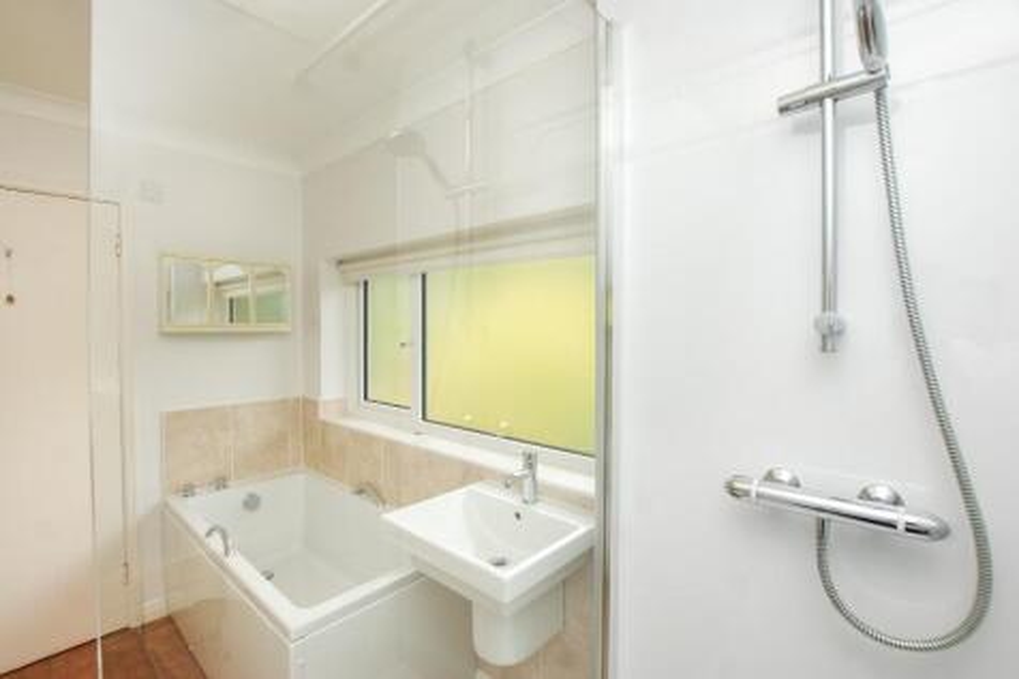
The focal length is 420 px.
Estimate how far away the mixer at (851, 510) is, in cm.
78.3
